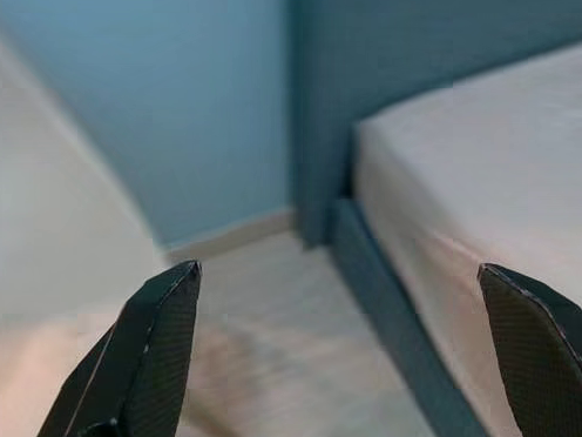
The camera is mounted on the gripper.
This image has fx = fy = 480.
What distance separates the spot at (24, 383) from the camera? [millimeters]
Approx. 462 mm.
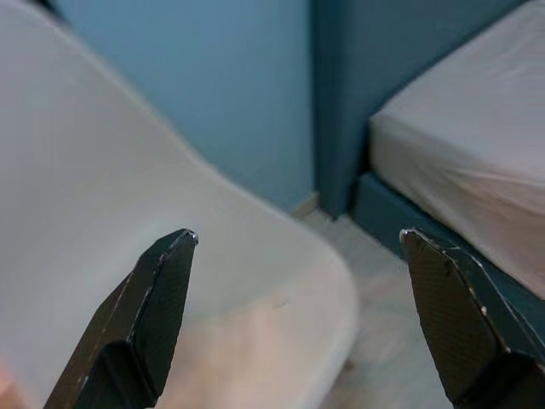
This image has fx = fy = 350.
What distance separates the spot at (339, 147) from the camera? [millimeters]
Approx. 826 mm.
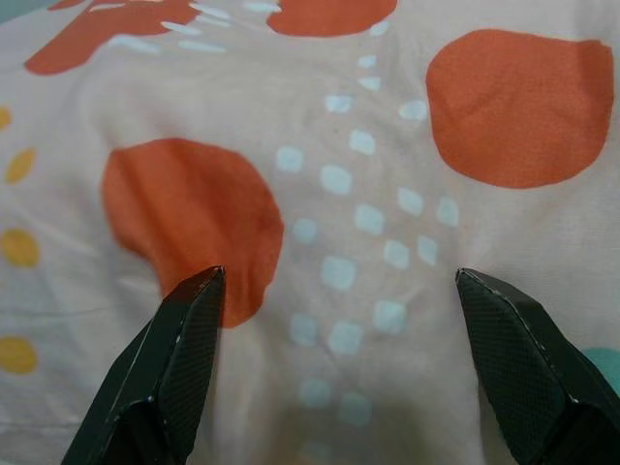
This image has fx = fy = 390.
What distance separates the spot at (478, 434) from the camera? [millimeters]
Approx. 94 mm.
